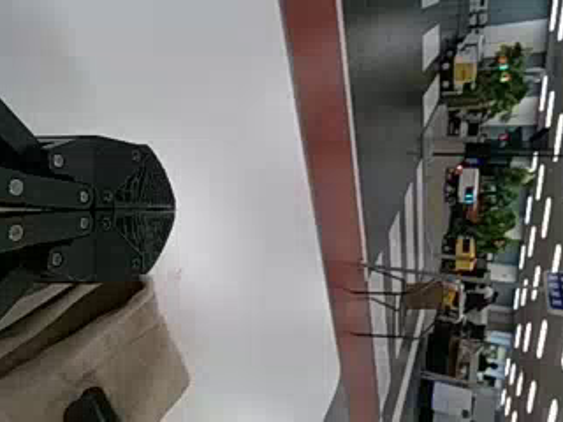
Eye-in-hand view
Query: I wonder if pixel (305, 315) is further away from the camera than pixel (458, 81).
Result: no
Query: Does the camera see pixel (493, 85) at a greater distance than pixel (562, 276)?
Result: yes
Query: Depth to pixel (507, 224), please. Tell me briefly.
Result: Maybe 9.27 m.
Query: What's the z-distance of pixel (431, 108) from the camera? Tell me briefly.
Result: Roughly 7.00 m from the viewpoint.
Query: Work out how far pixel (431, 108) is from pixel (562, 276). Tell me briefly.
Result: Roughly 4.80 m.
